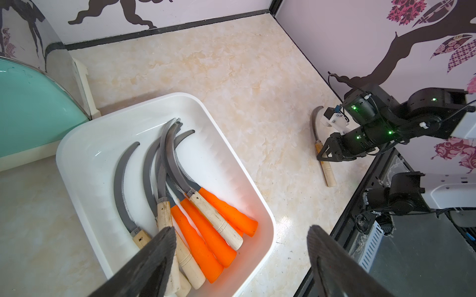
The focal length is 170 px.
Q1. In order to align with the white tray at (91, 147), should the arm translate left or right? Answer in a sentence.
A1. Relative to my fingers, the white tray at (91, 147) is on my left.

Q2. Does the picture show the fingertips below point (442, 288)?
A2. No.

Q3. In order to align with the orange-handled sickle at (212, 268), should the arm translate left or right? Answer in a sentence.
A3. Relative to my fingers, the orange-handled sickle at (212, 268) is on my left.

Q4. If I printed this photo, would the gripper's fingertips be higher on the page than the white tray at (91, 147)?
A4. No.

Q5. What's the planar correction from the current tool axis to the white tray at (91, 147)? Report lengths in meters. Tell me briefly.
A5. Go 0.262 m left and 0.054 m down.

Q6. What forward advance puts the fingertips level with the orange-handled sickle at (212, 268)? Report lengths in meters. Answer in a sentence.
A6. The gripper's remaining advance to be level with the orange-handled sickle at (212, 268) is 0.107 m.

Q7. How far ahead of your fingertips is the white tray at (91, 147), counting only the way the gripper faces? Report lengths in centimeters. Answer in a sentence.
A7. In the gripper's forward direction, the gap from the tips to the white tray at (91, 147) measures 19.6 cm.

